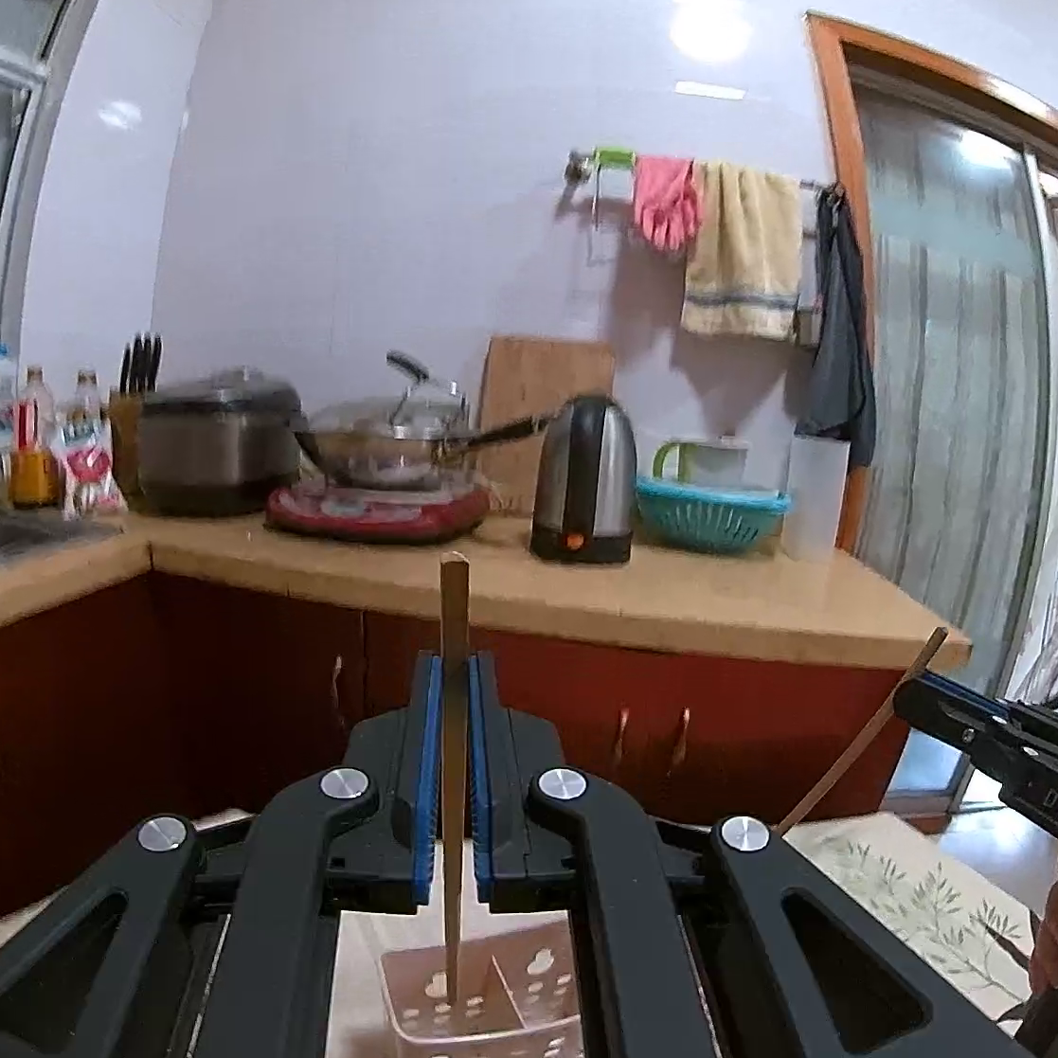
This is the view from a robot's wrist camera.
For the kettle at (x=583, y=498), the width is 13.6 cm.
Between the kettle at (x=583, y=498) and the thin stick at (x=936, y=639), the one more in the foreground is the thin stick.
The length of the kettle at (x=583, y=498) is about 22.4 cm.
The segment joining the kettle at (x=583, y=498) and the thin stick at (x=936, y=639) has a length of 59.1 cm.
